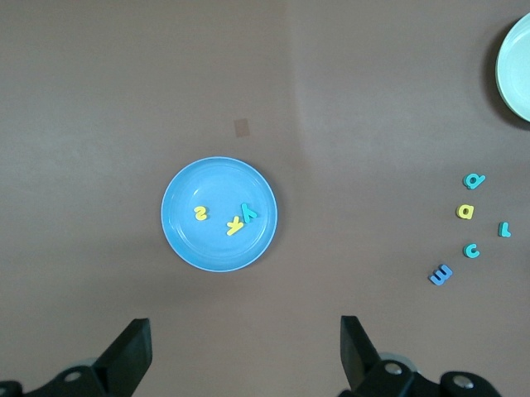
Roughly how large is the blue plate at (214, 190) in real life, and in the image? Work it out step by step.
Real span ≈ 19.6 cm
Opposite edges: (161, 214), (277, 214)
Apparent span = 277 - 161 = 116 px
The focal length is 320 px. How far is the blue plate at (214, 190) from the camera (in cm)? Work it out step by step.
Depth = focal length · real span / apparent span = 320 · 19.6 / 116 = 54.1 cm
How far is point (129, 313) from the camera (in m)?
0.584
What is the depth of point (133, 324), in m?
0.142
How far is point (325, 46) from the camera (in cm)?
54.3
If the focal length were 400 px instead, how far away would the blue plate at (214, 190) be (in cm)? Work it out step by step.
Depth = focal length · real span / apparent span = 400 · 19.6 / 116 = 67.6 cm
